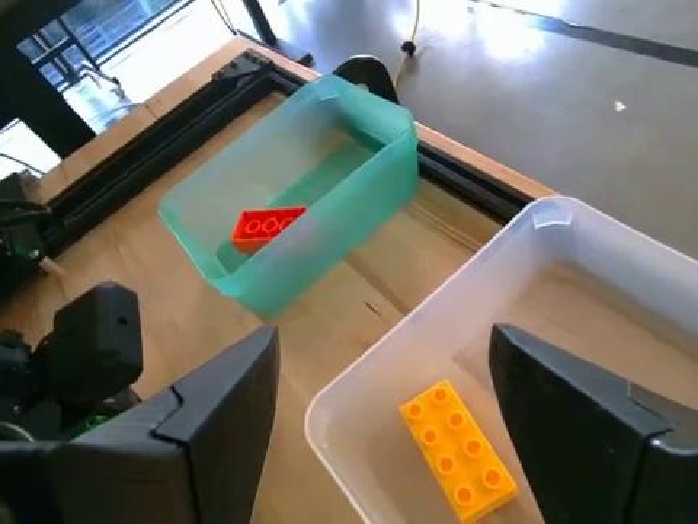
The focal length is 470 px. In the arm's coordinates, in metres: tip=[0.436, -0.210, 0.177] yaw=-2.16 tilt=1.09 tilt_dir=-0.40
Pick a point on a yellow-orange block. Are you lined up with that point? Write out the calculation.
Yellow-orange block: pixel (454, 444)
Where the gripper would land, going straight down: (480, 503)
Gap right in the image ≈ -0.008 m
Gap up in the image ≈ 0.028 m
Image right, in the arm's axes = (cos(yaw), sin(yaw)) = (cos(-2.16), sin(-2.16)) = (-0.556, -0.831)
Image up, in the arm's axes = (-sin(yaw), cos(yaw)) = (0.831, -0.556)
Move = gap right × image right + gap up × image up = -0.008 × (-0.556, -0.831) + 0.028 × (0.831, -0.556) = (0.028, -0.009) m
Goal = tip + move = (0.436, -0.210) + (0.028, -0.009) = (0.464, -0.219) m
Distance to move = √(0.028² + (-0.009)²) = 0.029 m
Lined up (within 0.02 m)? 0.029 ≥ 0.02, so no
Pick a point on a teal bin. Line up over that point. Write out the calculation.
Teal bin: pixel (372, 175)
Where the gripper would land, going straight down: (480, 503)
Gap right in the image ≈ -0.032 m
Gap up in the image ≈ 0.207 m
Image right, in the arm's axes = (cos(yaw), sin(yaw)) = (cos(-2.16), sin(-2.16)) = (-0.556, -0.831)
Image up, in the arm's axes = (-sin(yaw), cos(yaw)) = (0.831, -0.556)
Move = gap right × image right + gap up × image up = -0.032 × (-0.556, -0.831) + 0.207 × (0.831, -0.556) = (0.190, -0.088) m
Goal = tip + move = (0.436, -0.210) + (0.190, -0.088) = (0.626, -0.298) m
Distance to move = √(0.190² + (-0.088)²) = 0.209 m
Lined up before moving (within 0.02 m)? 0.209 ≥ 0.02, so no
